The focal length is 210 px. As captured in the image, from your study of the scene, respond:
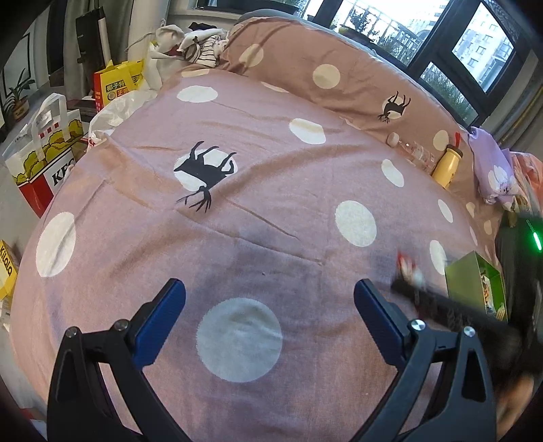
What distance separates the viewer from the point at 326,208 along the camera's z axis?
0.25m

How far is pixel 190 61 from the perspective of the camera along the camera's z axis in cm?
36.5

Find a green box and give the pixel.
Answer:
[475, 289]

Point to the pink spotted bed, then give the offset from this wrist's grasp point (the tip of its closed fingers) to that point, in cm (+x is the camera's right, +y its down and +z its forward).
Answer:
(238, 190), offset (-3.6, -6.8, 8.8)

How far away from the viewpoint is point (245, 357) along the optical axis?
0.455ft

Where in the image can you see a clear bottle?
[417, 155]

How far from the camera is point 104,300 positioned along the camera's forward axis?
11.8 cm

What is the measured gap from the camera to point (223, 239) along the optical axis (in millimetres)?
186

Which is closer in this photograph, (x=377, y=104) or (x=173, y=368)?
(x=173, y=368)

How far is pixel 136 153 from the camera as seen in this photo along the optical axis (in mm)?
195

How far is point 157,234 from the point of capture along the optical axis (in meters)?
0.16

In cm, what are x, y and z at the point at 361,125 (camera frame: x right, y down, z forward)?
(24.5, -26.2, 48.7)

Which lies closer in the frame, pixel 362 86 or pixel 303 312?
pixel 303 312

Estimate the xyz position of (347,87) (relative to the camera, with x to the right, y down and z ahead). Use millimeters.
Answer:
(194, -347, 429)

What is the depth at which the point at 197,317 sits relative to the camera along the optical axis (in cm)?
14.4

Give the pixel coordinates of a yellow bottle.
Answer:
(448, 167)

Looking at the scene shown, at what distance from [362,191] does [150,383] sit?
1.136 feet

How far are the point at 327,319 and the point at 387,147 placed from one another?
45.0cm

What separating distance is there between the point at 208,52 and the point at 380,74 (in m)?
0.44

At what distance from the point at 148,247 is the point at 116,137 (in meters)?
0.17

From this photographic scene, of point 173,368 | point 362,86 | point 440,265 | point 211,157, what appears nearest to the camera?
point 173,368
